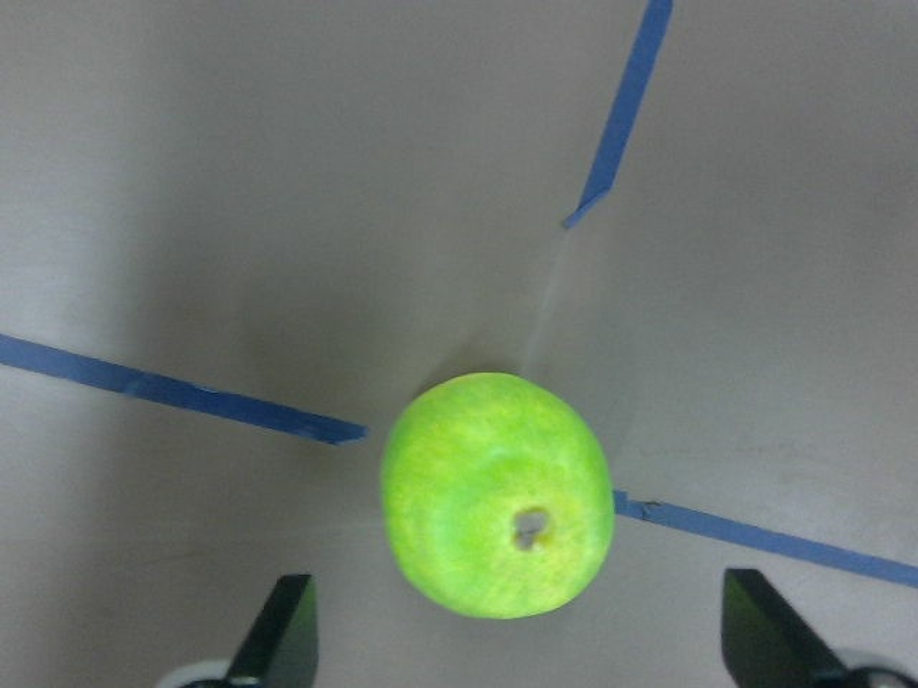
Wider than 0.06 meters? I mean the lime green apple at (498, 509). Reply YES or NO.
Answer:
YES
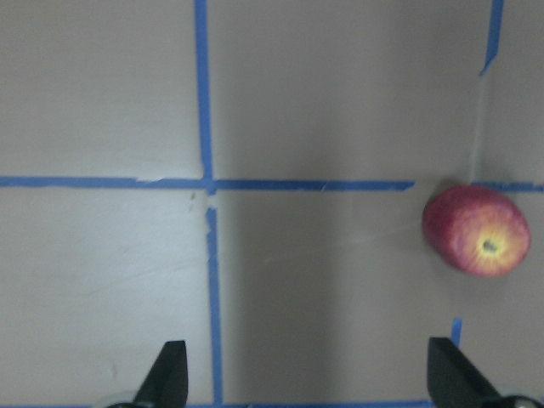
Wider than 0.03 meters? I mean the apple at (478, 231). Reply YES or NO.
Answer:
YES
